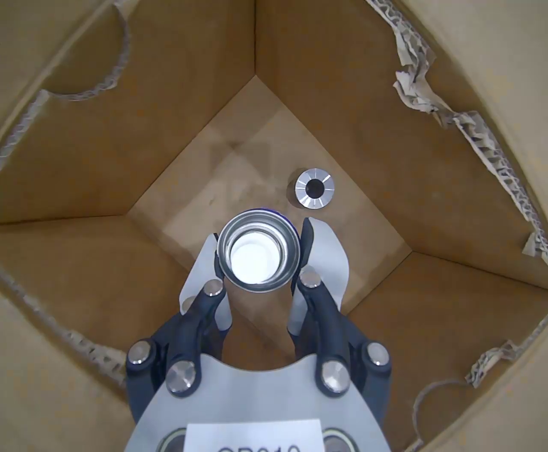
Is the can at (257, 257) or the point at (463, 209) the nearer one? can at (257, 257)
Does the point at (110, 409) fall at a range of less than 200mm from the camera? Yes.
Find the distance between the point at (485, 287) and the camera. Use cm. 16.7
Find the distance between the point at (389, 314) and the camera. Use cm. 22.7
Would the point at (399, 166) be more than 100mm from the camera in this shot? Yes.
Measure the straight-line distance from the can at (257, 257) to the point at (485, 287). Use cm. 20.9
